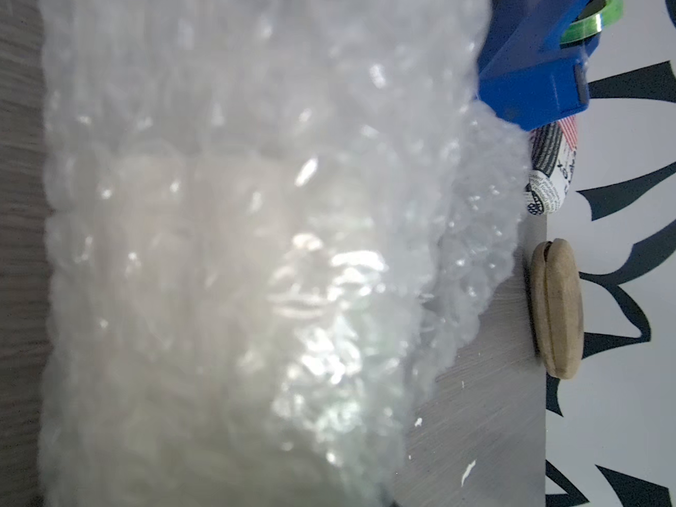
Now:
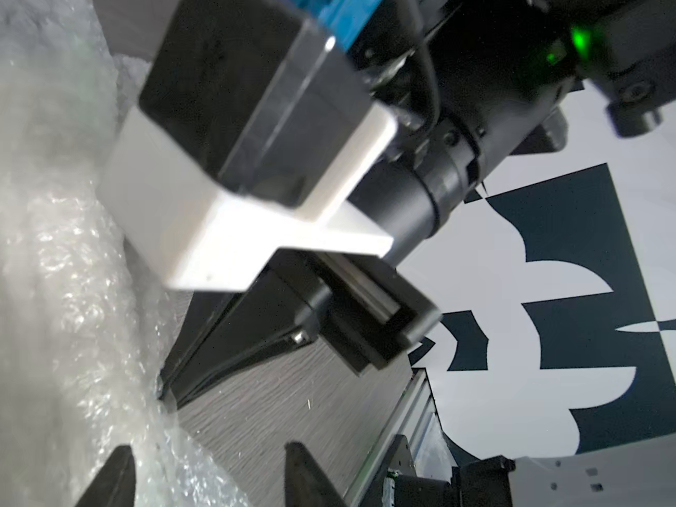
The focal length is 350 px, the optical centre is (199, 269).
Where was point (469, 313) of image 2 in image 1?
[663, 492]
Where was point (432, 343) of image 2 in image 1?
[583, 499]
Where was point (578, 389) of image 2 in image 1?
out of view
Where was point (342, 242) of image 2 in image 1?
out of view
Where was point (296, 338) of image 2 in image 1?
out of view
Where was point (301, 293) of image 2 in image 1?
out of view
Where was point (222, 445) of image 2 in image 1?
out of view
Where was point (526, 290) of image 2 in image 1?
out of view
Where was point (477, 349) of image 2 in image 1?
out of view
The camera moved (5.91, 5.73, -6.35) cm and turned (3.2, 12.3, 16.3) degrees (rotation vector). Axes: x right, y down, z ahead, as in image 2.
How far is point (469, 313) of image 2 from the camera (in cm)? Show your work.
Match in image 1: (663, 492)
Lens distortion: small, but non-square pixels can throw off triangulation
Depth ≈ 60.6 cm
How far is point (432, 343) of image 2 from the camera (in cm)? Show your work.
Match in image 1: (583, 499)
Lens distortion: small, but non-square pixels can throw off triangulation
Depth ≈ 64.8 cm
